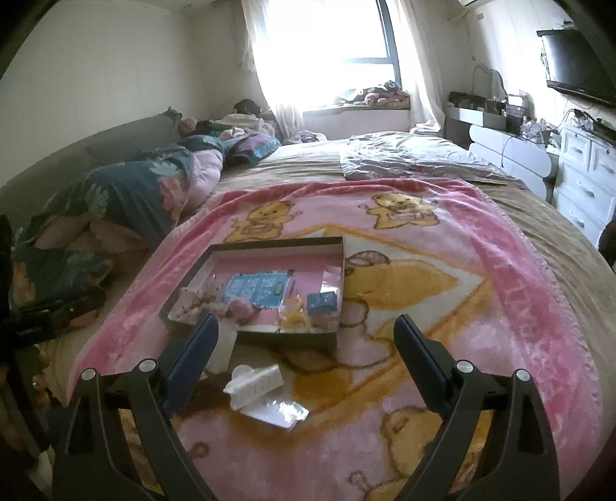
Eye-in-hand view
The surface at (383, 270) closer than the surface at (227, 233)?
Yes.

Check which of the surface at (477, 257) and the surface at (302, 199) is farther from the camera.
The surface at (302, 199).

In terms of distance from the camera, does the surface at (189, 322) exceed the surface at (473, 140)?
No.

